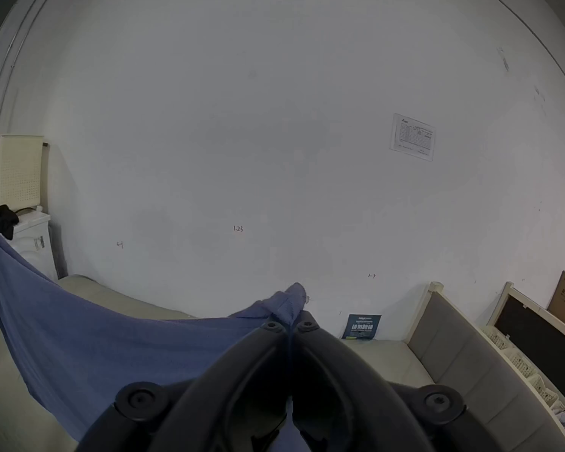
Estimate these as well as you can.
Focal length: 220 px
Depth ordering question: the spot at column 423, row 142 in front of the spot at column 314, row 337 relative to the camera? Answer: no
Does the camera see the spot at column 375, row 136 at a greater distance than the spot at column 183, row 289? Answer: no
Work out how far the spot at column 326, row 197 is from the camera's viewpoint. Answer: 820 mm
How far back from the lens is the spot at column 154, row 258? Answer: 909 mm
